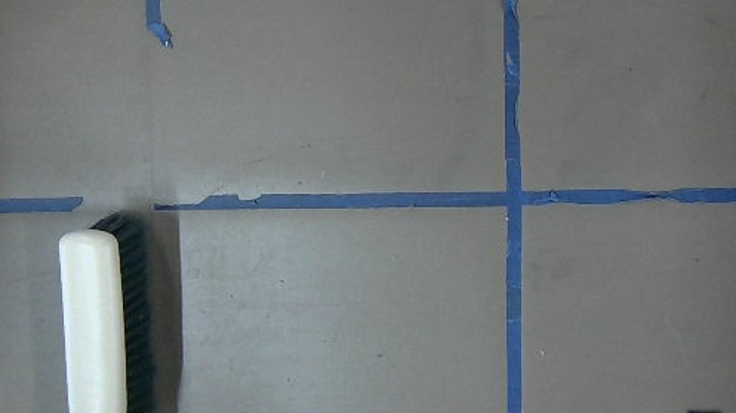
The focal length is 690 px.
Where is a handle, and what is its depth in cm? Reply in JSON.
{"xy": [92, 293], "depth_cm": 43.1}
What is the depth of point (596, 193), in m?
0.461
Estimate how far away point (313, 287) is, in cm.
48.0
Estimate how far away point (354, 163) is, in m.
0.469
